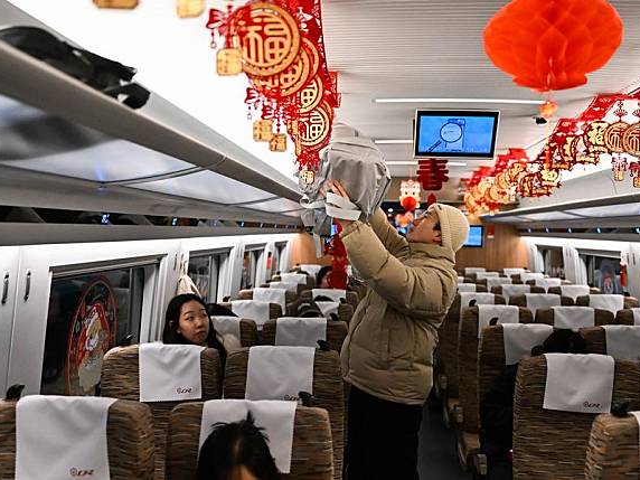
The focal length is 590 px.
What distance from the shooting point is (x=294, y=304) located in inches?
249

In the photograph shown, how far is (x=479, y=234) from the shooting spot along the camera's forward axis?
18.7 meters

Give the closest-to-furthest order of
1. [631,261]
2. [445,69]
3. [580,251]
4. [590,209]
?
[445,69]
[590,209]
[631,261]
[580,251]

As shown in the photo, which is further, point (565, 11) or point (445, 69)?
point (445, 69)

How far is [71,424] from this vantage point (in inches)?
83.5

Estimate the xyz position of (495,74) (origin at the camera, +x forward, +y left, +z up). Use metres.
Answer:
(6.02, -1.78, 1.68)

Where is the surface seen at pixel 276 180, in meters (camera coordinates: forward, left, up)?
(5.03, 0.37, 0.50)

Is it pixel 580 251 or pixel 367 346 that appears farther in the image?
pixel 580 251

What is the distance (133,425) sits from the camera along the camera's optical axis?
2044 millimetres

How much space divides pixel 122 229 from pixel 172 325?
0.90 metres

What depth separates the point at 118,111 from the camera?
176cm

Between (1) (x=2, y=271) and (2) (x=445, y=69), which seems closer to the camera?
(1) (x=2, y=271)

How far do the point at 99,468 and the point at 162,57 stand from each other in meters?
3.51

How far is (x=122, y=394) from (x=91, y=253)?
1446mm

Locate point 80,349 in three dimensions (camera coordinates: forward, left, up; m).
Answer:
(4.74, 1.93, -0.88)

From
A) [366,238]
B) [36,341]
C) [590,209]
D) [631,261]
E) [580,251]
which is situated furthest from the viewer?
[580,251]

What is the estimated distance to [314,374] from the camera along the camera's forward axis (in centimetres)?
322

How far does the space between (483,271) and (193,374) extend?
41.0ft

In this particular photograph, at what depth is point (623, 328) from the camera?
458 cm

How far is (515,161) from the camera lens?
9903 millimetres

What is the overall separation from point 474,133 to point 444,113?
1.41ft

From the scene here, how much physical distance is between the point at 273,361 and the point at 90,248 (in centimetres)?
205

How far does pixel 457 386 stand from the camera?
623 cm
